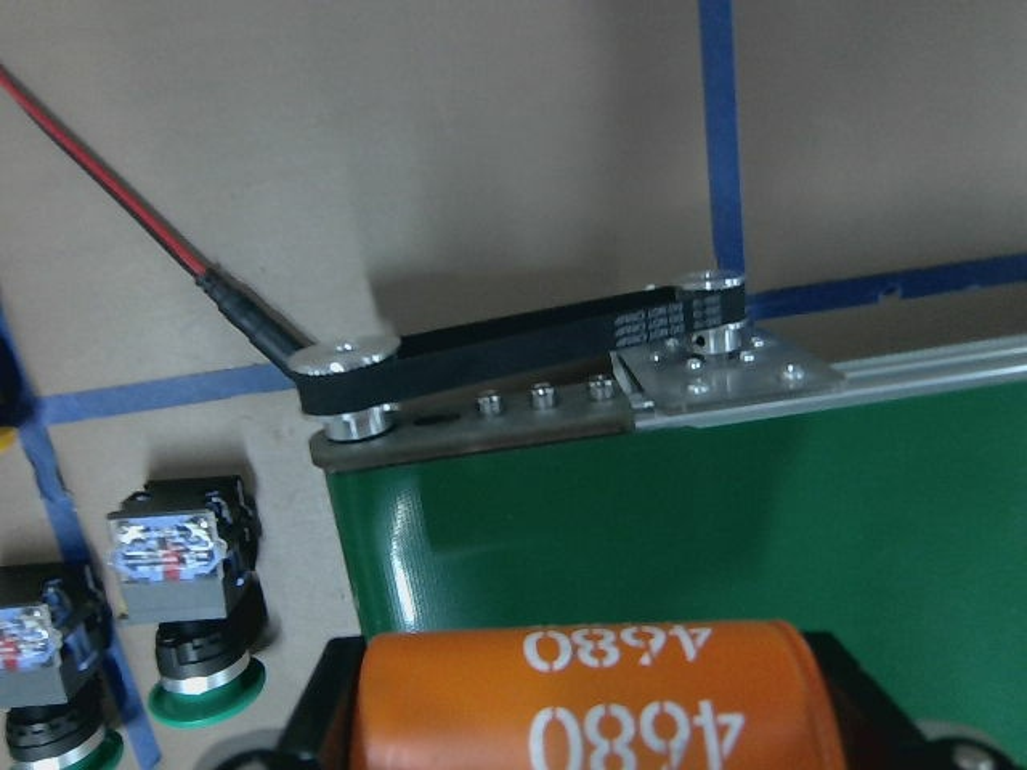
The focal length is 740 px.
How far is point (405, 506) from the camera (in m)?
0.187
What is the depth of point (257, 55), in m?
0.220
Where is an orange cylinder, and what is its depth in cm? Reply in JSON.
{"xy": [671, 697], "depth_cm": 12.1}
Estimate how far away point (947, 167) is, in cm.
24.0
